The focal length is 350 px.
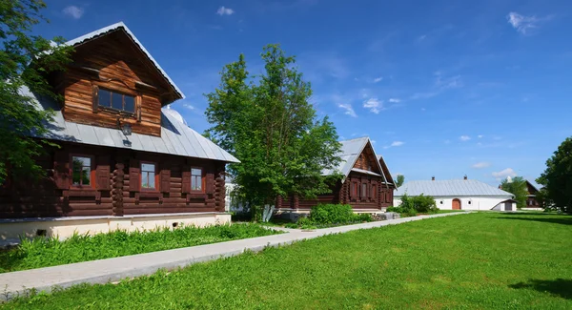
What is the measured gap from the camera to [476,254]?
37.3ft

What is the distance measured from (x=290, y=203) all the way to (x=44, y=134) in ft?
63.2

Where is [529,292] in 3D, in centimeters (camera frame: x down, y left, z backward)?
(278, -494, -711)

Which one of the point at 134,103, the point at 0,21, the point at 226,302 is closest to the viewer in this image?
the point at 226,302

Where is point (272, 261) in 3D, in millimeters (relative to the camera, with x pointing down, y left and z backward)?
(2865, 371, -9398)

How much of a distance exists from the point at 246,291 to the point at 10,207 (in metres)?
10.0

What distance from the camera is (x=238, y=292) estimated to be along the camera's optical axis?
6754 mm

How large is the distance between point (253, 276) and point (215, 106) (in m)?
26.1

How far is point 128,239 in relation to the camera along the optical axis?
1238 cm

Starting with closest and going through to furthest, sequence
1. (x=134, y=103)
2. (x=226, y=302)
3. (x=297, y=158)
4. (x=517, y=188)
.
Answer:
(x=226, y=302) < (x=134, y=103) < (x=297, y=158) < (x=517, y=188)

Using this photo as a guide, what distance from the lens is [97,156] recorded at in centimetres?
1414

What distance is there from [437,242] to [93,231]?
1336 centimetres

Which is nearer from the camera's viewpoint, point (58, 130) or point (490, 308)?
point (490, 308)

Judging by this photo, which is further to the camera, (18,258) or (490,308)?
(18,258)

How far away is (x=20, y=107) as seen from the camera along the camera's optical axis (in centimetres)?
867

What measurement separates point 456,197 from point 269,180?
56296mm

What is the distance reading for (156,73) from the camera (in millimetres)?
16531

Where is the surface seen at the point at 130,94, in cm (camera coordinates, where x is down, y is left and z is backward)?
(-270, 700, -1574)

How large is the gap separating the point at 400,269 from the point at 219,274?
14.8 feet

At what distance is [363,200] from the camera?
1191 inches

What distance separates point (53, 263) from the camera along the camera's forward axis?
8930 millimetres

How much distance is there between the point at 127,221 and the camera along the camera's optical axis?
48.2 feet

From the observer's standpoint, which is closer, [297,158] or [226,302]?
[226,302]
